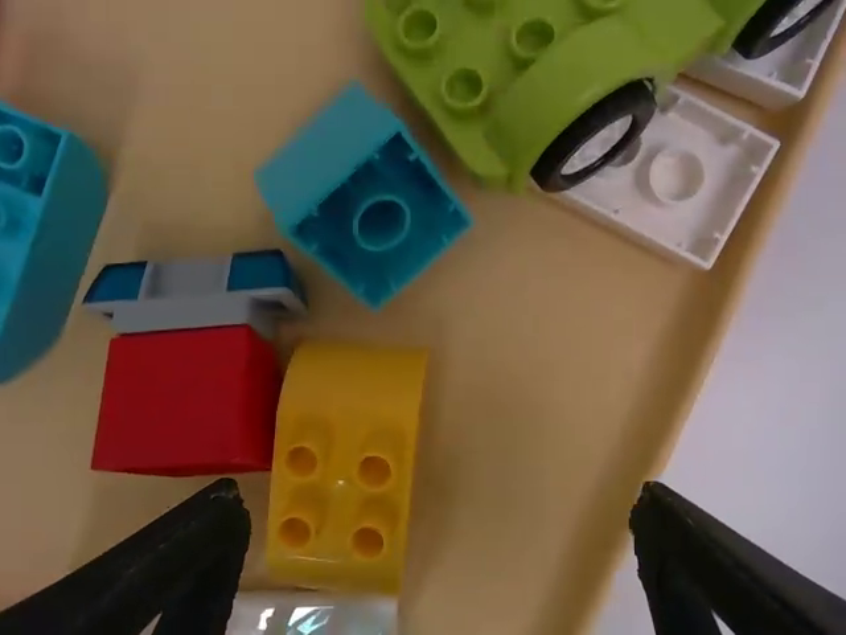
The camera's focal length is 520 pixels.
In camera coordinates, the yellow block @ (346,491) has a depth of 4.5 inches.
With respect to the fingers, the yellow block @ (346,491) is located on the left.
